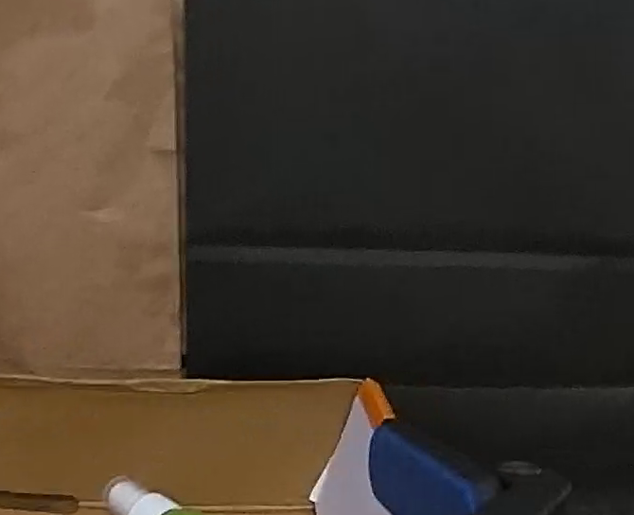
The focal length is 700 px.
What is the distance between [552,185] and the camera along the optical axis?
0.989 feet

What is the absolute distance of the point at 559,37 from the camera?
287 mm

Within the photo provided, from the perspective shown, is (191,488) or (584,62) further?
(191,488)

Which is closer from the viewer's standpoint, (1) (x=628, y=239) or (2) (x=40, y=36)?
(1) (x=628, y=239)

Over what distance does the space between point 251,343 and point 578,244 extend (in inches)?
6.17

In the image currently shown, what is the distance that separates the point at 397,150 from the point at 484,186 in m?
0.042

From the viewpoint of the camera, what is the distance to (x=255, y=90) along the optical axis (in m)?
0.293

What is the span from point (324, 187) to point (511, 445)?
0.154 m

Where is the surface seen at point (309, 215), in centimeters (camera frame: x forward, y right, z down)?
(30.5, -0.3, -1.8)

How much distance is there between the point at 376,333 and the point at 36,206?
0.183 meters

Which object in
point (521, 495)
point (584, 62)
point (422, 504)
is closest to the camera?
point (521, 495)

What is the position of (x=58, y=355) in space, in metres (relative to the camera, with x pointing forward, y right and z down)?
(0.351, -0.135, 0.052)

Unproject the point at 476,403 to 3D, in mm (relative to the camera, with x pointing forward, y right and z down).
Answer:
(323, 77, 67)

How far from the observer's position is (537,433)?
0.326 metres

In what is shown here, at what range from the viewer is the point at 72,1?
0.328m

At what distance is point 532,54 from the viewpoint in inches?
11.40

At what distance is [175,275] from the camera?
35.0 centimetres

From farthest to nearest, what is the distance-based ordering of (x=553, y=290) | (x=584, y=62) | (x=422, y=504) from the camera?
(x=553, y=290) → (x=584, y=62) → (x=422, y=504)

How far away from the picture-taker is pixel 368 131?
298 millimetres

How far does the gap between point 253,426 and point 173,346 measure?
0.071 meters

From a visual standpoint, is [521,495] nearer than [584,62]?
Yes

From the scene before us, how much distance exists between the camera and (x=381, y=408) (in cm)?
28.0

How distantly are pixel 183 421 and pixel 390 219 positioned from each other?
128 mm
